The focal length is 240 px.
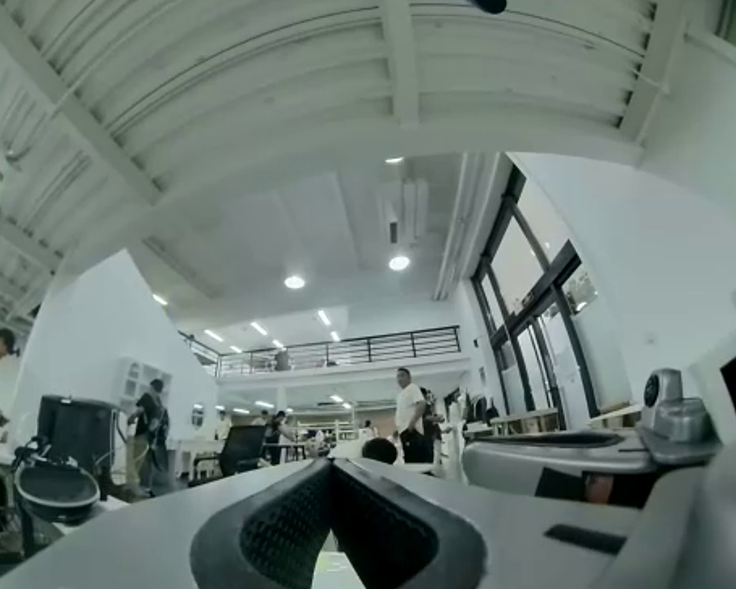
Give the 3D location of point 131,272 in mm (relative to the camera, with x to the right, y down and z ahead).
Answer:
(-3566, -505, 2757)

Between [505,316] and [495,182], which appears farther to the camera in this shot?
[505,316]

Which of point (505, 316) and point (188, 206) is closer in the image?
point (188, 206)

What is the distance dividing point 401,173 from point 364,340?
4.163 m

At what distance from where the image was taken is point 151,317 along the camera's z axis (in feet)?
9.854

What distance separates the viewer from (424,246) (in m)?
6.097

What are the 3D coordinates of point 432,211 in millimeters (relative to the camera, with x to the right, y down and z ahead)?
(1413, -1820, 5321)

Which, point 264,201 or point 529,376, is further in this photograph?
point 264,201

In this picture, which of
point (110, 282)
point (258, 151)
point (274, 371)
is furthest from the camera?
point (274, 371)

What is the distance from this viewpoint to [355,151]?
1.396 metres

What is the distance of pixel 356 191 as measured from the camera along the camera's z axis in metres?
4.923

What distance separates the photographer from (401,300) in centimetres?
736.1

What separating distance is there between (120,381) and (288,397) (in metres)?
4.484

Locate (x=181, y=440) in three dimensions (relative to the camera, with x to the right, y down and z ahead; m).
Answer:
(-3.046, 2.350, 2.826)

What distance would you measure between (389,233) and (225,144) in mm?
3911

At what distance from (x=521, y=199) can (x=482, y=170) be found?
0.798 m

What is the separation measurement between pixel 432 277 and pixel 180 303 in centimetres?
793.3

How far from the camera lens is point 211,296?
6786 millimetres

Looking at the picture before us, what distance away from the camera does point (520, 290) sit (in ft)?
14.143

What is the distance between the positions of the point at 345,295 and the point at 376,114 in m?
5.772

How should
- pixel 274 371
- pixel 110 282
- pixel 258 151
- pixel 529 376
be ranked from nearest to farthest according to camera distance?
pixel 258 151 < pixel 110 282 < pixel 529 376 < pixel 274 371

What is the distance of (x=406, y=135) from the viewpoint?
4.424 feet

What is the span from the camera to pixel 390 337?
661.3 centimetres
